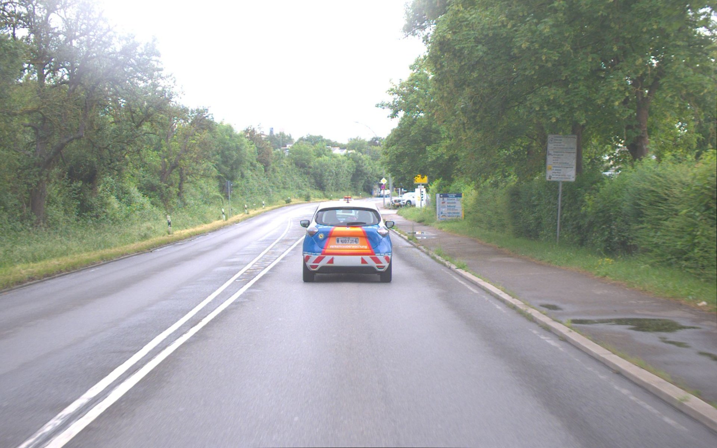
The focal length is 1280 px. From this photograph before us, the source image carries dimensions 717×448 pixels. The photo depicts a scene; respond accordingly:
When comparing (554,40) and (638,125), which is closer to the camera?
(554,40)

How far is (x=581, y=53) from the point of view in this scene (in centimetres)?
3020

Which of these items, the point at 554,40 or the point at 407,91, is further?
the point at 407,91

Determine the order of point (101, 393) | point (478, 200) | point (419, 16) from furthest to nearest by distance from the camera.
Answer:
point (478, 200), point (419, 16), point (101, 393)

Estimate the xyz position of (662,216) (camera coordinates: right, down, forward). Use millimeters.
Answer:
(6078, -53, 25389)

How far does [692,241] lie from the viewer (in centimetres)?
2251

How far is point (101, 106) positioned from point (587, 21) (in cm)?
1756

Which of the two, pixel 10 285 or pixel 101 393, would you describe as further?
pixel 10 285

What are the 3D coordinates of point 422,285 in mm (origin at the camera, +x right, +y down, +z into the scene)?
(1167, 1153, 22563)

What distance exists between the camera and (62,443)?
7.70 meters

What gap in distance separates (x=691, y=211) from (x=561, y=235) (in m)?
9.96

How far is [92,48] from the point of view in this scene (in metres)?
47.9

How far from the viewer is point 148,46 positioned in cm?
4402

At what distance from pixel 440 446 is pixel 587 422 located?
1.37 meters

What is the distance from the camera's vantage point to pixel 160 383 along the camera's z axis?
10153 millimetres

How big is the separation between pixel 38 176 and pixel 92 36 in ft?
19.4

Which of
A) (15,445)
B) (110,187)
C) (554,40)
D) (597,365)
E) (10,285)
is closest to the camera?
(15,445)

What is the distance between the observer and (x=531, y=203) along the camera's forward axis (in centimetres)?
4305

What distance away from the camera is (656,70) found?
32.2 m

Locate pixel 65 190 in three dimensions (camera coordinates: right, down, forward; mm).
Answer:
(-11199, -1116, 49336)

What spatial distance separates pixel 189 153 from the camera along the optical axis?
77.2m

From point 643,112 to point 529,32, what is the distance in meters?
4.33

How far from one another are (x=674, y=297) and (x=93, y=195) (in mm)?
39827
